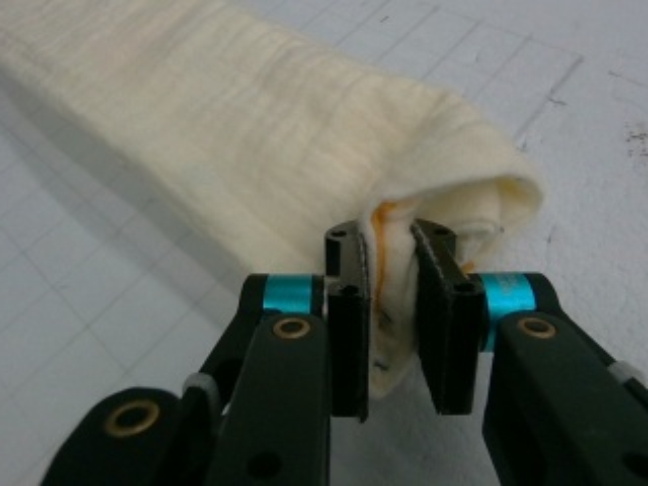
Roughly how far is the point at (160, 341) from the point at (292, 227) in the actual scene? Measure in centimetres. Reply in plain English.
I get 4.7 centimetres.
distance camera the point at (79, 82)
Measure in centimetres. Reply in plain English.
Around 15.1 centimetres.
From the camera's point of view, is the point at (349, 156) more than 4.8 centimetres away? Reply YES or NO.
YES.
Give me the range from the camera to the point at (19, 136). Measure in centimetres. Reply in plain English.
That's 16.9 centimetres.
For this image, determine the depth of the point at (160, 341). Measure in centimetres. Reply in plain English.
Estimated at 11.6 centimetres.
